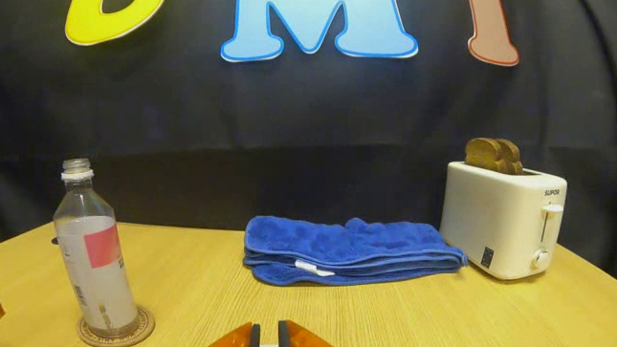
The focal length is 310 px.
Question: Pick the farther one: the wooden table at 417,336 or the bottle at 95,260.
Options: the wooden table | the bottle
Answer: the wooden table

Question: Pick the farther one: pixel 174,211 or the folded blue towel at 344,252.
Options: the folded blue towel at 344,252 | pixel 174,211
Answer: pixel 174,211

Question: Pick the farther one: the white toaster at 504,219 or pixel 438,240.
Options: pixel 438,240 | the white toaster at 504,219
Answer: pixel 438,240

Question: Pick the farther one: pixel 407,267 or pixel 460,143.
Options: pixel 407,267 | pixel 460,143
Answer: pixel 460,143

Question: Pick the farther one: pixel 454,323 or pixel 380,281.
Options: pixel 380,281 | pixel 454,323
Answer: pixel 380,281

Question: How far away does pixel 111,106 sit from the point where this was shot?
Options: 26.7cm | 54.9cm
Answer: 54.9cm

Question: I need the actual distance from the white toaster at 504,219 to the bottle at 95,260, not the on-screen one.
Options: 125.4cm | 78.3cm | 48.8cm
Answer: 48.8cm

